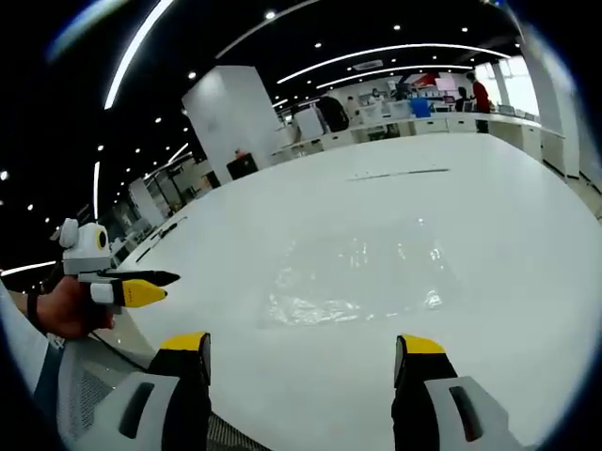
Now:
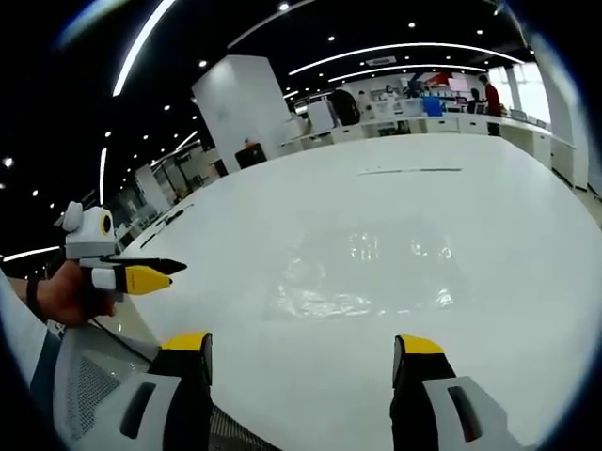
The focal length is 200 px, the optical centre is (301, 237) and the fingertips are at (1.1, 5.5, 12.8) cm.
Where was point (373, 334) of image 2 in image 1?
[368, 338]
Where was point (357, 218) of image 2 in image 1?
[347, 223]
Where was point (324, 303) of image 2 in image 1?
[314, 309]
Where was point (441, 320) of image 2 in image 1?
[433, 321]
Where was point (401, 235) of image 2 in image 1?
[390, 238]
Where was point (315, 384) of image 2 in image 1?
[310, 388]
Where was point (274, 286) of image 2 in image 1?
[266, 295]
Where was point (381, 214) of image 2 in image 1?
[370, 219]
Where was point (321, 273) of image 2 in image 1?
[313, 280]
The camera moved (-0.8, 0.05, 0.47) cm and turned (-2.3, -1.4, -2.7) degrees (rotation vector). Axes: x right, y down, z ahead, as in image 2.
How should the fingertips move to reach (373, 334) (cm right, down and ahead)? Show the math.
In image 1: (368, 338)
Lens distortion: too large to triangulate
Depth by eye ~ 16.4 cm
Right of the camera ~ 6.9 cm
Down from the camera ~ 9.2 cm
From the fingertips = (right, down, depth) - fingertips = (6.9, 9.2, 16.4) - (1.1, 5.5, 12.8) = (5.8, 3.7, 3.6) cm
Between the fingers? no
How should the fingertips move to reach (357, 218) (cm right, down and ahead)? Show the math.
In image 1: (347, 223)
Lens distortion: small
With the camera's turn undone = (347, 223) rotated by (2.3, 1.4, 2.7) degrees = (353, 217)
Disparity in x = 353 - 357 = -4 px, too small to triangulate
Depth by eye ~ 34.4 cm
Right of the camera ~ 10.1 cm
Down from the camera ~ -3.5 cm
From the fingertips = (right, down, depth) - fingertips = (10.1, -3.5, 34.4) - (1.1, 5.5, 12.8) = (9.0, -9.0, 21.6) cm
Between the fingers? no
